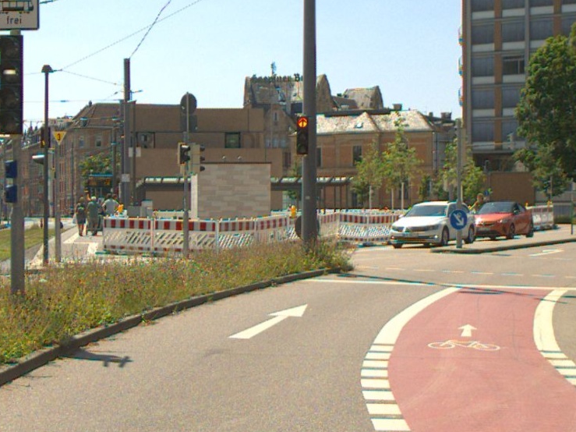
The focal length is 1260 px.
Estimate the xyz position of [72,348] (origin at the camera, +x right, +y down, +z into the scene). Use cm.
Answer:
(-221, 129, 1278)

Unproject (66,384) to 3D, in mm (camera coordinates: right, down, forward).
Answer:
(-1908, 1380, 10764)

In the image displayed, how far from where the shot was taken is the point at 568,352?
1402cm

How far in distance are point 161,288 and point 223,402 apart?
8.21 metres

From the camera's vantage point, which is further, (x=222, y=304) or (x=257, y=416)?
(x=222, y=304)

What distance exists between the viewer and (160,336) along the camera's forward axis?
1481cm

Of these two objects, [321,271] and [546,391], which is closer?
[546,391]

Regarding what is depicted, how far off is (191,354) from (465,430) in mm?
4856

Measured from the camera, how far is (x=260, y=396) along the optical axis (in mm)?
10226

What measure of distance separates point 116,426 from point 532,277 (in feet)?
63.1

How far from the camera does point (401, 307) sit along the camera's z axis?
19.3 m

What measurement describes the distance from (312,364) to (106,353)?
217 cm

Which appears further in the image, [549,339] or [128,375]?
[549,339]

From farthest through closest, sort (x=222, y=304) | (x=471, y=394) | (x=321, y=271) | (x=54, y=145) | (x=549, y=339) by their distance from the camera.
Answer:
1. (x=54, y=145)
2. (x=321, y=271)
3. (x=222, y=304)
4. (x=549, y=339)
5. (x=471, y=394)

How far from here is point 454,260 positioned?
109ft

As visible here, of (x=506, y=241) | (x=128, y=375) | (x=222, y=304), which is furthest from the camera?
(x=506, y=241)

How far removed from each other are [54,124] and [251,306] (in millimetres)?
16192

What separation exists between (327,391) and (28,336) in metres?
3.33

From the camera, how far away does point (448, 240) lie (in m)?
37.7

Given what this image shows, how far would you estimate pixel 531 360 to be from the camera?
13.1 m

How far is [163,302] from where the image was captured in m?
17.3

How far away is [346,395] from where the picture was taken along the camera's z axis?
10374 mm

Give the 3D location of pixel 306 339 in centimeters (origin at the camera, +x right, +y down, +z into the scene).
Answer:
(21, 137, 1466)
